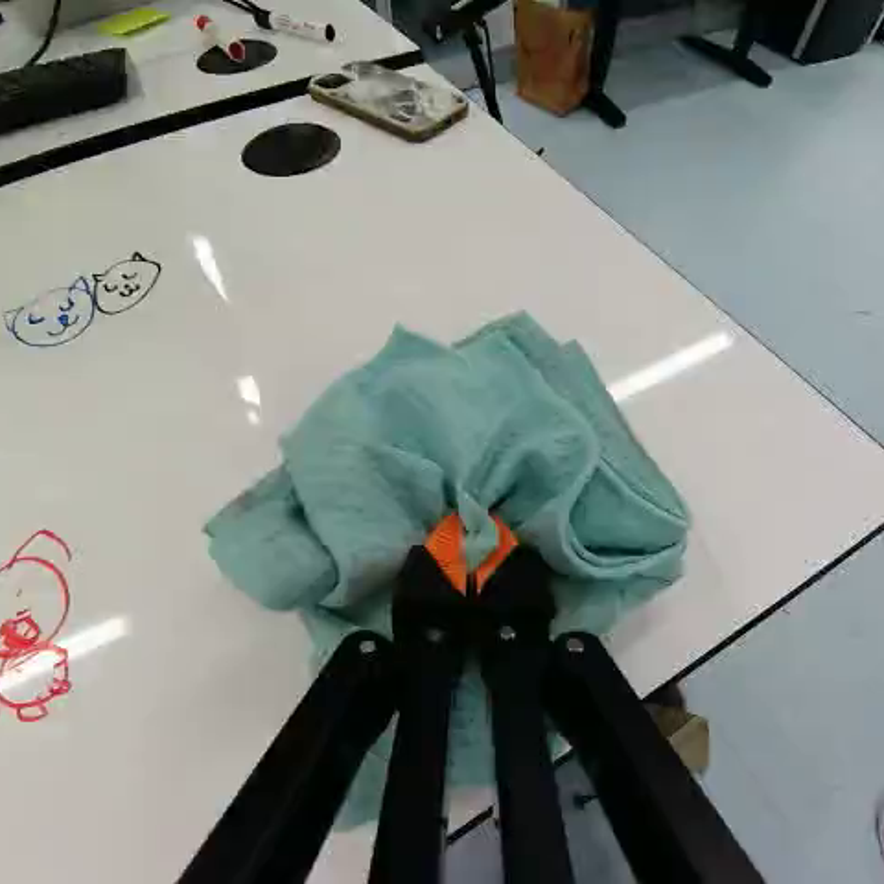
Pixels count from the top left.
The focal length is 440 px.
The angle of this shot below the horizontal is 59°.
